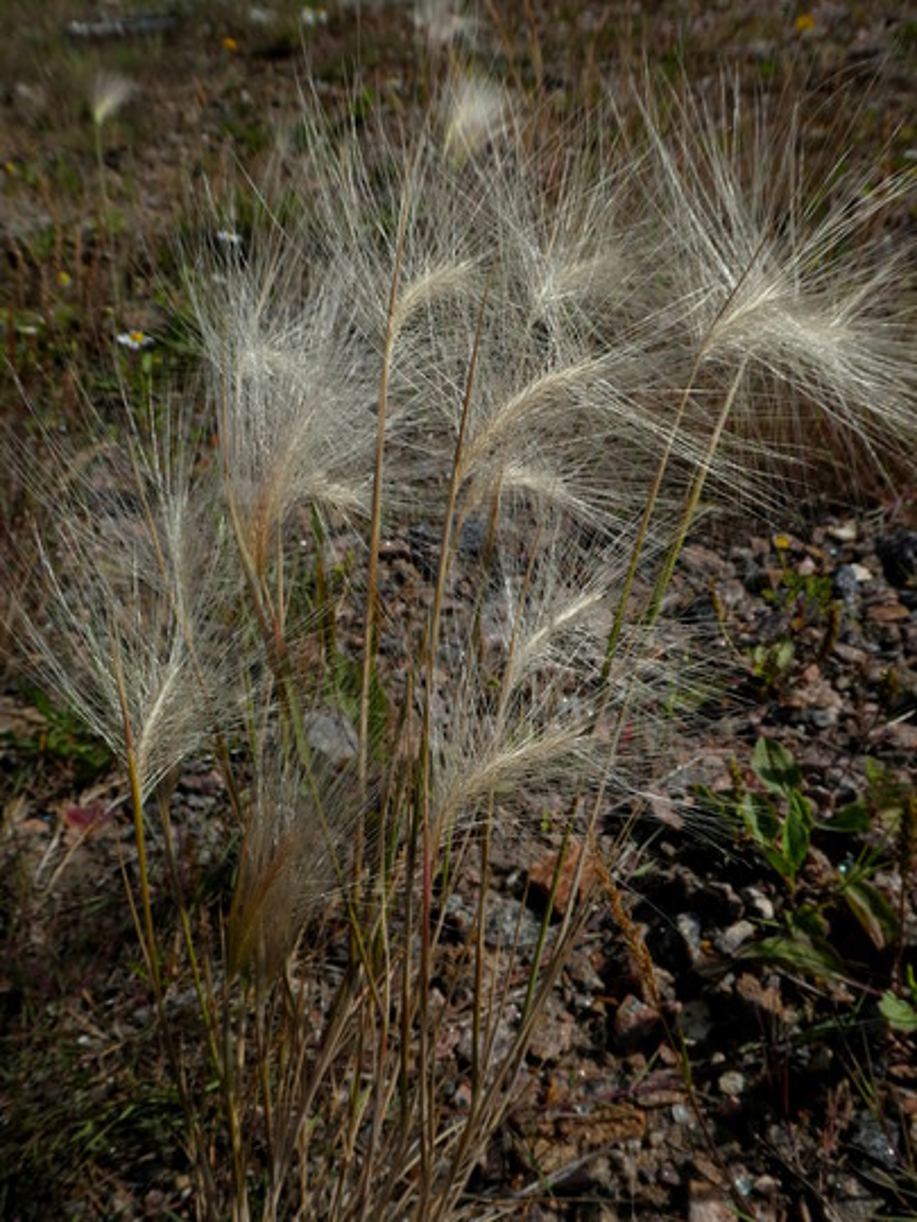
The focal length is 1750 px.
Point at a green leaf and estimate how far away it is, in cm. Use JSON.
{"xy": [798, 956], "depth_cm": 85.2}
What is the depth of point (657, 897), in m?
0.920
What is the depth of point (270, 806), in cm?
68.0
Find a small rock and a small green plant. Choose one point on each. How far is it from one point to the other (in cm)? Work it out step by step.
Small rock: pixel (564, 876), depth ≈ 92.1 cm
Small green plant: pixel (791, 856), depth ≈ 88.5 cm
Offset across the image ≈ 11.3 cm
Depth offset = 92.1 − 88.5 = 3.6 cm
Total distance = √(offset across the image² + depth offset²) = √(11.3² + 3.6²) = 11.9 cm
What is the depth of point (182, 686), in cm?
70.2
